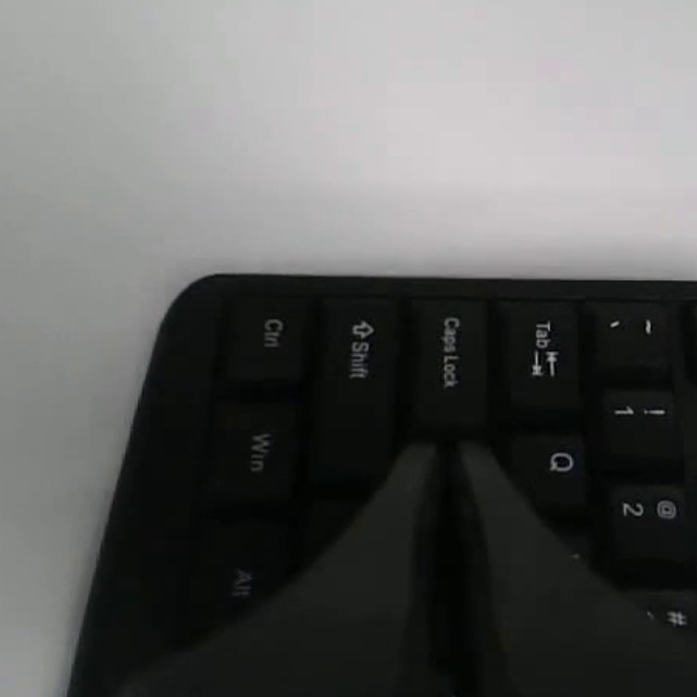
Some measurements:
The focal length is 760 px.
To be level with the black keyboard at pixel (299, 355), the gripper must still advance 1.7 in.
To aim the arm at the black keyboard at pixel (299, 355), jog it 1.1 in left and 0.5 in up.
